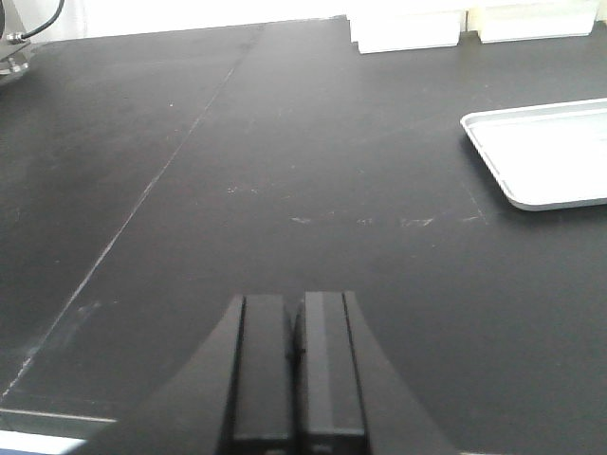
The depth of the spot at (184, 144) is 0.50 m.
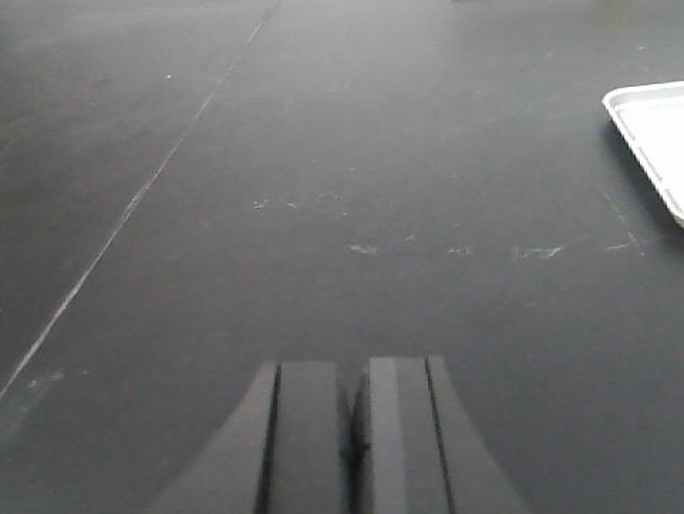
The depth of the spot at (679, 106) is 0.41 m.
